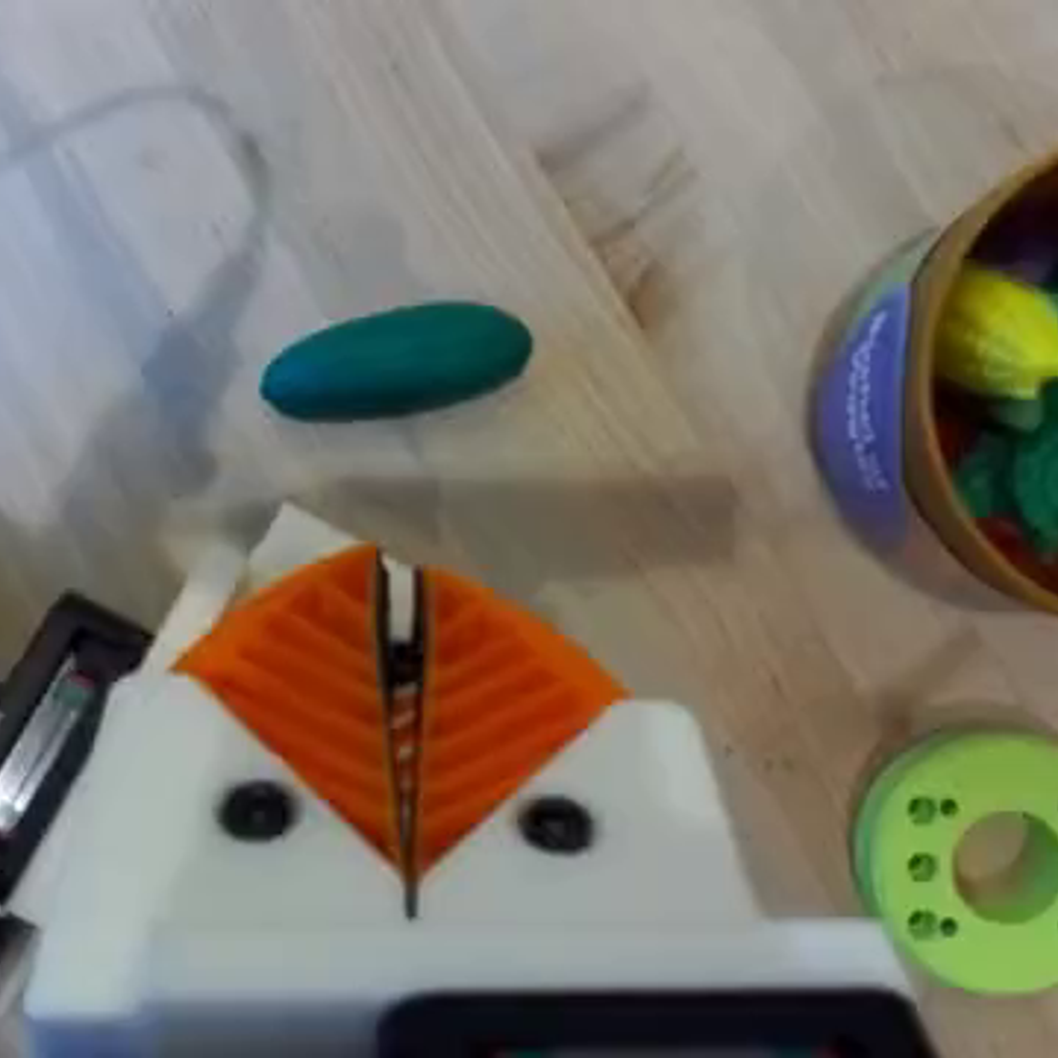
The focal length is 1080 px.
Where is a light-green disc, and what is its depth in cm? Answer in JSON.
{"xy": [1006, 938], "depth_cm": 35.9}
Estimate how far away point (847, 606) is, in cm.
37.7
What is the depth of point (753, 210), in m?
0.375
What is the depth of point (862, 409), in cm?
32.0
